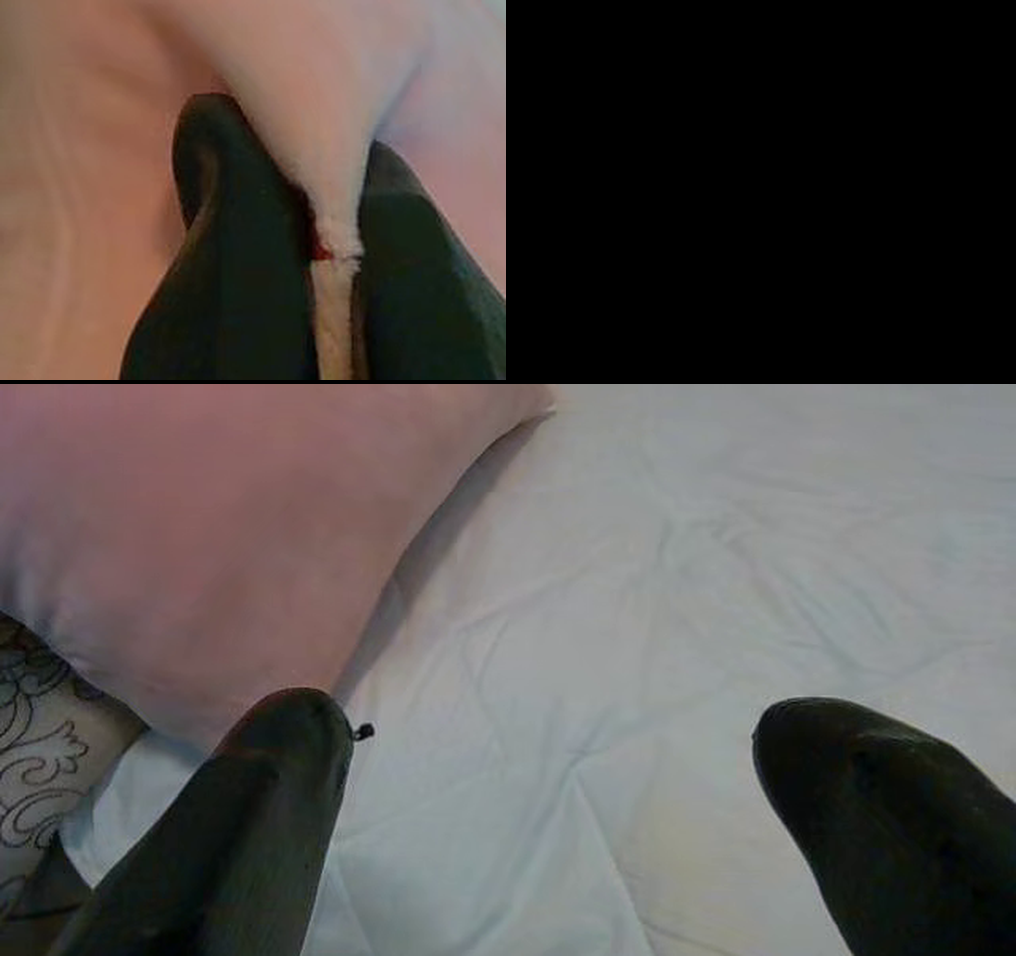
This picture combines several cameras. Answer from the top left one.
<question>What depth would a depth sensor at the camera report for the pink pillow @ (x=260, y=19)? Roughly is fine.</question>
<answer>0.10 meters</answer>
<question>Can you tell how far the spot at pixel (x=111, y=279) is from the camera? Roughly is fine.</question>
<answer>0.12 meters</answer>
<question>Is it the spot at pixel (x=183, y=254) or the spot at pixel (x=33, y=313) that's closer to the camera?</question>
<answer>the spot at pixel (x=183, y=254)</answer>
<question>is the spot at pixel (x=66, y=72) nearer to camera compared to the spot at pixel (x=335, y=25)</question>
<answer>no</answer>
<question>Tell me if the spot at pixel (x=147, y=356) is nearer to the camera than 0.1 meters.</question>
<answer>yes</answer>
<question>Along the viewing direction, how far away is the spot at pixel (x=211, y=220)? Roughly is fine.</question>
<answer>0.07 meters</answer>
